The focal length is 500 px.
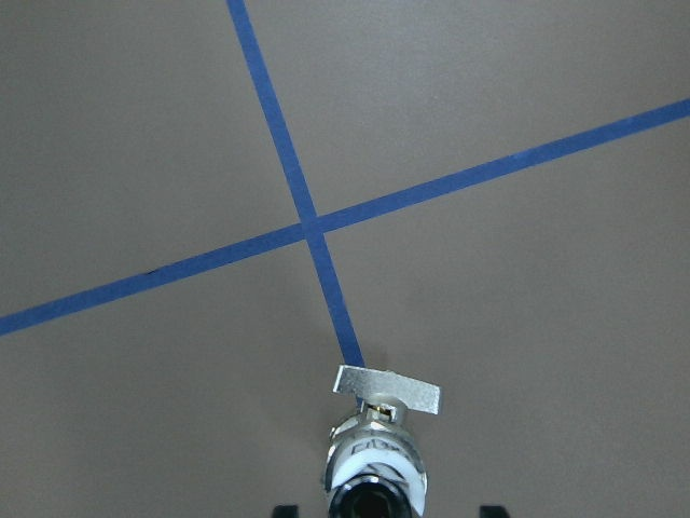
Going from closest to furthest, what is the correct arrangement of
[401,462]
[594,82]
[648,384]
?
1. [401,462]
2. [648,384]
3. [594,82]

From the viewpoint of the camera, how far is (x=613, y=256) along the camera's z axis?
0.900 ft

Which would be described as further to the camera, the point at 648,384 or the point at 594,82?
the point at 594,82

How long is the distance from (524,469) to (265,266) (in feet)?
0.580

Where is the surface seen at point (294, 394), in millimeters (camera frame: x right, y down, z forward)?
(-27, 75, 270)

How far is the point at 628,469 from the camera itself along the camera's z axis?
0.261 meters

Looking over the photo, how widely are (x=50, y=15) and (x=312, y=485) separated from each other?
31.4 centimetres

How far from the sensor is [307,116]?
28.8 centimetres

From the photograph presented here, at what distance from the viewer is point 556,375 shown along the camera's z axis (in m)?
0.268

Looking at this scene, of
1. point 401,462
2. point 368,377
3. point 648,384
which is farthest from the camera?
point 648,384

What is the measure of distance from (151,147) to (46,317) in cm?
11.2

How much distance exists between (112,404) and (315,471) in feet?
0.382

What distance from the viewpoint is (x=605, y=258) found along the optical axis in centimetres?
27.4

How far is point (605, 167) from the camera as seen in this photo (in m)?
0.280

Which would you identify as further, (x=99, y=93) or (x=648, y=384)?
(x=99, y=93)

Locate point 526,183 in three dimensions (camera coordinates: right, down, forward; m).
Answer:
(0.102, -0.041, 0.280)

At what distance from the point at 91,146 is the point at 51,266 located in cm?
7.2

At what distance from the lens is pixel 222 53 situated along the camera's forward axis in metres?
0.294

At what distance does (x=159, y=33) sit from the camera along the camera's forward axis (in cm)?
29.6

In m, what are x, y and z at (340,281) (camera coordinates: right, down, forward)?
(-0.003, 0.013, 0.277)

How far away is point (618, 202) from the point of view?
278mm

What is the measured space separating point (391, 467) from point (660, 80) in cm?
26.6

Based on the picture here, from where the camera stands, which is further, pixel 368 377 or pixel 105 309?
pixel 105 309
